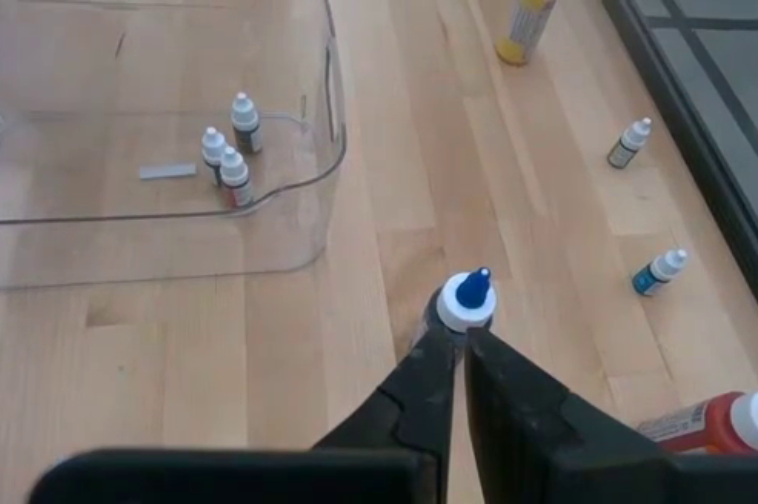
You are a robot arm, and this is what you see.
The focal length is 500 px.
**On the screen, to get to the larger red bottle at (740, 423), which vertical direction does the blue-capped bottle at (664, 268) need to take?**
Down

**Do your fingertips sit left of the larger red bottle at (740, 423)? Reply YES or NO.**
YES

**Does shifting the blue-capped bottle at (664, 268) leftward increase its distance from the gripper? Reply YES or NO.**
NO

